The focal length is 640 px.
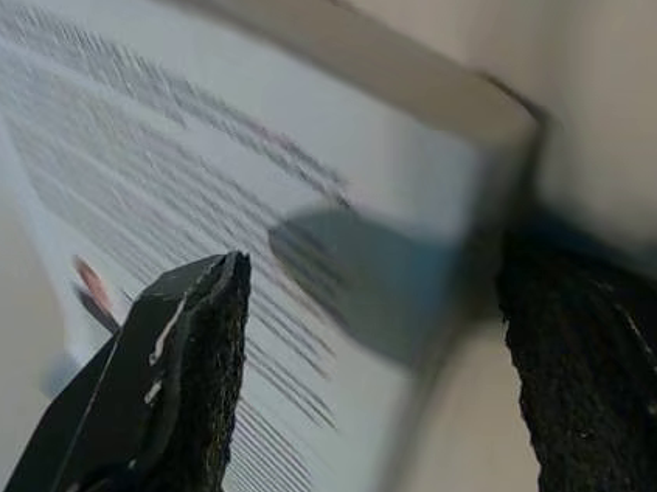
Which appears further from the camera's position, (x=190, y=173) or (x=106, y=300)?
(x=106, y=300)

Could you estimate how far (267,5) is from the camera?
93 millimetres

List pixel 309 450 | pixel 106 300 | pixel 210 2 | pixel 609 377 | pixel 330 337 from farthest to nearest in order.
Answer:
pixel 106 300
pixel 309 450
pixel 330 337
pixel 210 2
pixel 609 377

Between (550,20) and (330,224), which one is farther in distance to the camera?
(330,224)

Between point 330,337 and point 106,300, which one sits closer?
point 330,337

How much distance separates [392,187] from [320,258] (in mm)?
24

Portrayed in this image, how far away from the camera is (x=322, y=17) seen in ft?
0.30

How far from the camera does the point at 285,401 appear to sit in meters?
0.14

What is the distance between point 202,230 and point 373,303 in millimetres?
43

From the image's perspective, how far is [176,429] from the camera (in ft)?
0.21

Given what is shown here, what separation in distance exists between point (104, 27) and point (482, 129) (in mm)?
72

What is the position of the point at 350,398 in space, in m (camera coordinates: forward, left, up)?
(0.125, -0.004, -0.030)

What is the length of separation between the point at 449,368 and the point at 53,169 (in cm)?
12.0

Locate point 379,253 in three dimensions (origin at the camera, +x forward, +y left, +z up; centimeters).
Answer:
(9.5, -0.8, -0.1)

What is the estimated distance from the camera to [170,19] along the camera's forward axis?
99 millimetres

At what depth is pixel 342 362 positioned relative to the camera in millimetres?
120

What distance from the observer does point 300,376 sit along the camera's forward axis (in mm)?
134

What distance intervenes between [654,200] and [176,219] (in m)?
0.09

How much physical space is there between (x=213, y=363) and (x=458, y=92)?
4.7cm

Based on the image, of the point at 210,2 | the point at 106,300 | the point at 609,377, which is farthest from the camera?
the point at 106,300

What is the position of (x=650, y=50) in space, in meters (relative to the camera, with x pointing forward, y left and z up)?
(0.071, -0.037, 0.022)

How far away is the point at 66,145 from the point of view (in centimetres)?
15.2

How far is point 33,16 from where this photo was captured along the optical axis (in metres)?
0.12
